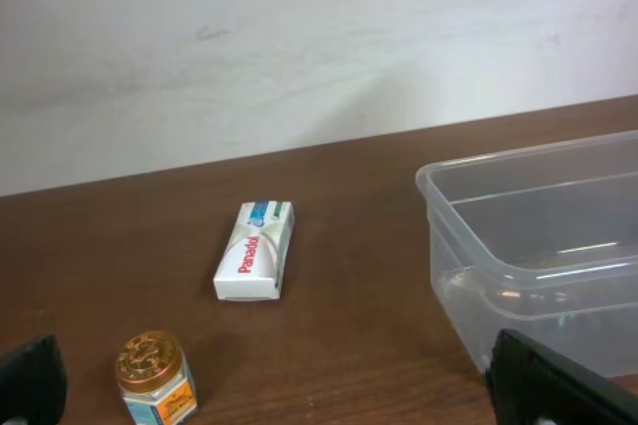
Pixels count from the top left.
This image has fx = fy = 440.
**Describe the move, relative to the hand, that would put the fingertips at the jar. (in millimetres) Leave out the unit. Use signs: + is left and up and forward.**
[71, -126, 108]

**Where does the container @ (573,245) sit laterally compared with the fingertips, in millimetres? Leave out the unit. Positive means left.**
-234

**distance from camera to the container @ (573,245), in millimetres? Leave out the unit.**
349

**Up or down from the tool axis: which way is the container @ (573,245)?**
down

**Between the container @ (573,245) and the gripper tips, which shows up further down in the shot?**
the gripper tips

